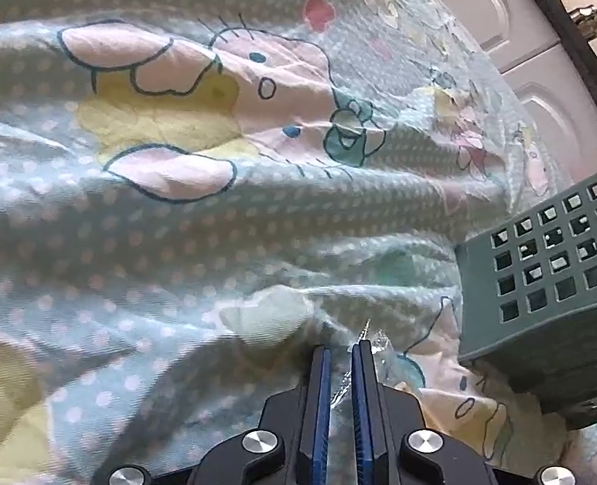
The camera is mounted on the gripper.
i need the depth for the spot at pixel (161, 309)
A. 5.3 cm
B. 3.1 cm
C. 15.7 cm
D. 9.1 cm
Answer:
D.
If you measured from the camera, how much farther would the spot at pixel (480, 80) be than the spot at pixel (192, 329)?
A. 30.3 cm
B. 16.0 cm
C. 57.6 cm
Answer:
A.
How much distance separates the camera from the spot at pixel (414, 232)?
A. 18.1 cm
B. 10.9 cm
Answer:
A.
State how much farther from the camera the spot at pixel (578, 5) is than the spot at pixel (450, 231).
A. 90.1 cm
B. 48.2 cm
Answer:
A.
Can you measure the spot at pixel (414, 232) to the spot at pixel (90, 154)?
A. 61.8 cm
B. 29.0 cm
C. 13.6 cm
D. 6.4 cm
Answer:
C.
